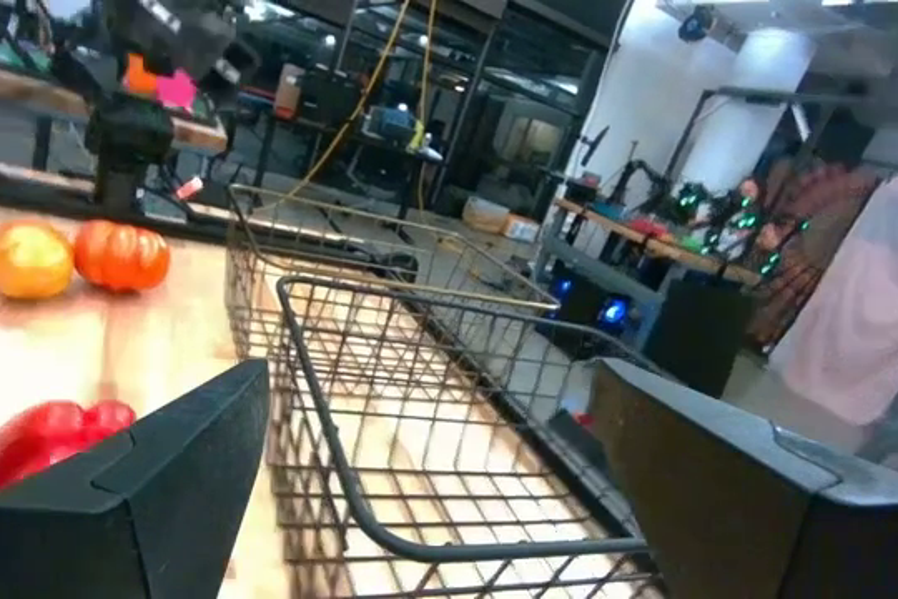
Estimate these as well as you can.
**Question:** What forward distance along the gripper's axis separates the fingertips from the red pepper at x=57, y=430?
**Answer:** 0.098m

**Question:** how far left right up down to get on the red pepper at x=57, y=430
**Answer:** Left: 0.153m, then down: 0.078m

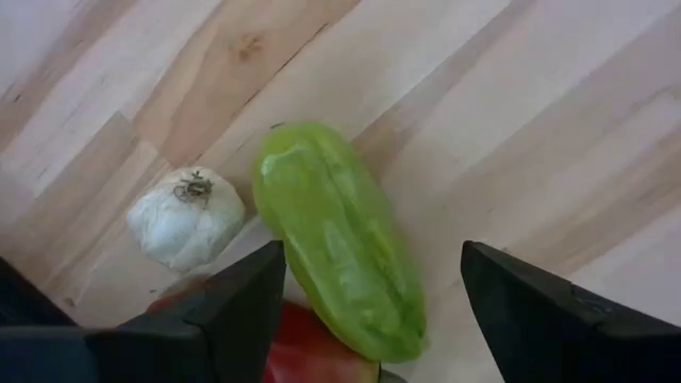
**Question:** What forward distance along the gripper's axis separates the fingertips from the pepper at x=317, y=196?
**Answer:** 0.024m

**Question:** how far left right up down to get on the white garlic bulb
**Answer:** Left: 0.072m, then up: 0.000m

